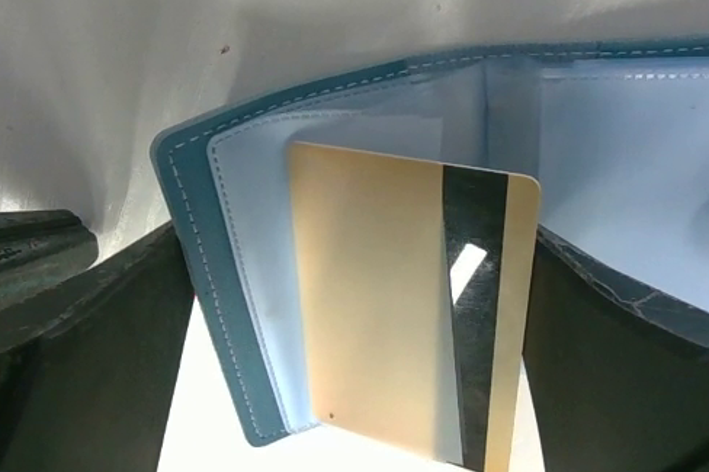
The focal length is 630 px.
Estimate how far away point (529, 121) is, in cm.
14.0
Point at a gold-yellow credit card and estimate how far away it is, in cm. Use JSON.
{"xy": [416, 228], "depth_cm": 12.4}
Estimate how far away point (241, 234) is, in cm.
12.9
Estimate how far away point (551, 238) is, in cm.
12.7
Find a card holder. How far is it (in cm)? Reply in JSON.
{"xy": [690, 141], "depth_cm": 14.1}
